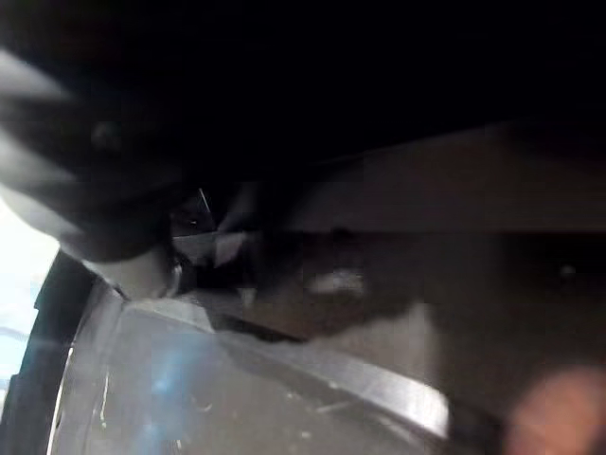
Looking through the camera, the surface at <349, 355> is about 2.7 in away.
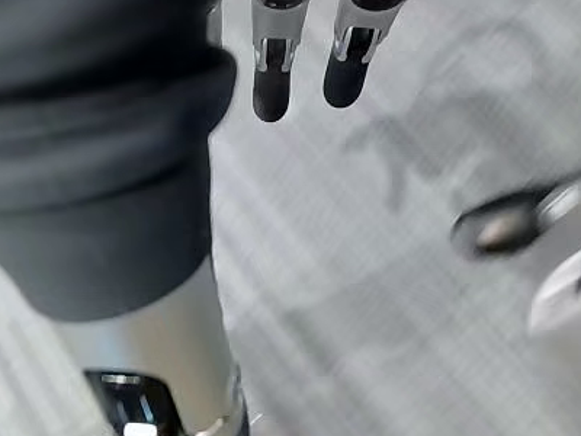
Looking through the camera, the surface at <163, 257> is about 2.7 in away.
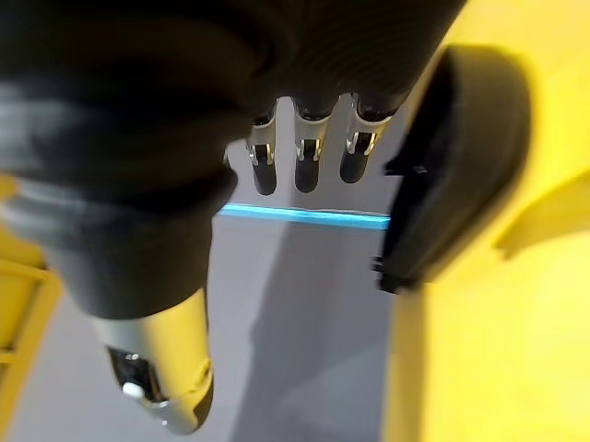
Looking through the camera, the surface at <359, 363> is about 25.6 in away.
